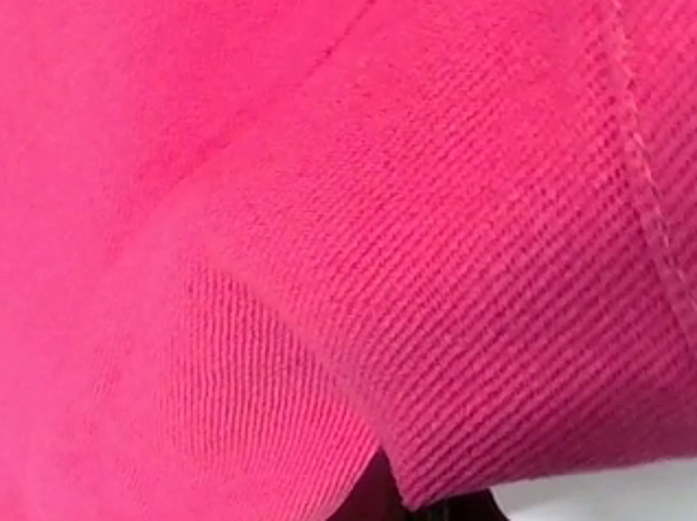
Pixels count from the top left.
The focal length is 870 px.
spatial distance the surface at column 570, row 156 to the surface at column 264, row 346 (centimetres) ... 6.0
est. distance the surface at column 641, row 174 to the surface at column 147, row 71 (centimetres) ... 11.6
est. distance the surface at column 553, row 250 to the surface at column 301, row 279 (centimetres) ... 3.6
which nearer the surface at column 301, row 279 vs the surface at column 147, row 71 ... surface at column 301, row 279
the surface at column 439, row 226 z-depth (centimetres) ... 10.4
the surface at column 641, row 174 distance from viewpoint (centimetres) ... 9.0
